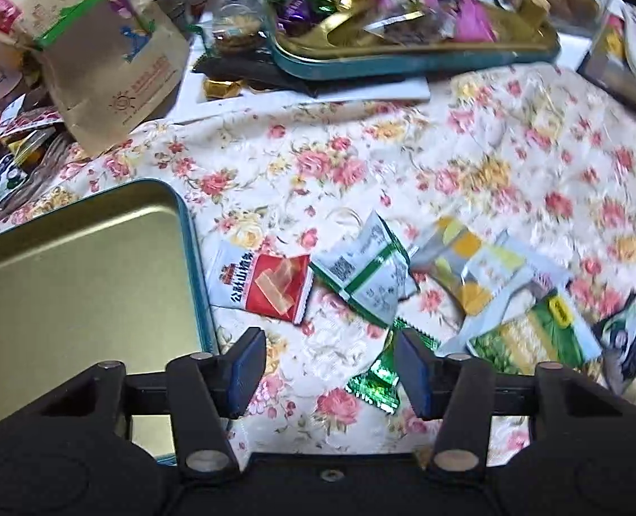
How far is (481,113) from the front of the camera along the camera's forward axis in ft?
1.037

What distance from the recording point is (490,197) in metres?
0.289

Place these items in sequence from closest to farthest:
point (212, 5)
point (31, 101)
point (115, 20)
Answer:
point (115, 20) < point (31, 101) < point (212, 5)

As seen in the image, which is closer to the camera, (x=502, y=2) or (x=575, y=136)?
(x=575, y=136)

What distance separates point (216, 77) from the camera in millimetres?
359

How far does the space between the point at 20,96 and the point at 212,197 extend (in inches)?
11.13

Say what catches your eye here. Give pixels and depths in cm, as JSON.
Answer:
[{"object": "yellow packet", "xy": [465, 266], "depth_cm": 24.2}, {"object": "empty gold tin tray", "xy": [46, 299], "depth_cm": 28.3}, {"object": "green-and-white packet", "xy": [366, 278], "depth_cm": 24.5}, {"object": "green packet", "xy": [527, 333], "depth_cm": 21.6}, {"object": "brown paper bag", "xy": [98, 39], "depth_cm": 29.0}, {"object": "red packet", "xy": [268, 285], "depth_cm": 26.6}]

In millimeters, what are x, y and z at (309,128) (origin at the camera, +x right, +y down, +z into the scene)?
(-7, -105, 331)

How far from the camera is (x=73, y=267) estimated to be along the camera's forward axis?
0.294 meters

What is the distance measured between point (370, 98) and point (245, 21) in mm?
145

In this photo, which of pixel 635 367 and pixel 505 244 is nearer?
pixel 635 367

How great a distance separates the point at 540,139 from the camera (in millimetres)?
309

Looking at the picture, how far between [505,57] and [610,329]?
250 millimetres

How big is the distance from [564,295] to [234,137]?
0.875ft

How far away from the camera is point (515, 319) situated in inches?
8.73

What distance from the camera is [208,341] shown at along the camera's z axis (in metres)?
0.239

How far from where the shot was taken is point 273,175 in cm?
31.7

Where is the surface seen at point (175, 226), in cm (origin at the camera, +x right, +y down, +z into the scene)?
(-10.7, -2.3, 30.3)
